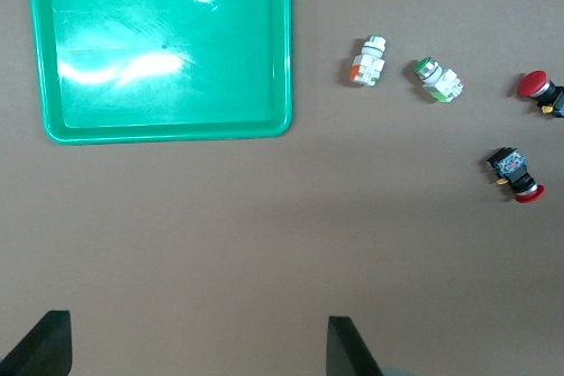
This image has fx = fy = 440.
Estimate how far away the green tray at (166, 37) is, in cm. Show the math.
Actual size ≈ 34.0 cm
Edges: (34, 47), (292, 37)
Size in the image = sqrt((292 - 34)^2 + (47 - 37)^2) = 258 px
Distance = focal length * actual size / size in the image = 440 * 34.0 / 258 = 58.0 cm
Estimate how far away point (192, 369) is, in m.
0.683
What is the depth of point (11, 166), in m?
0.618
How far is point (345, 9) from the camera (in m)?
0.590
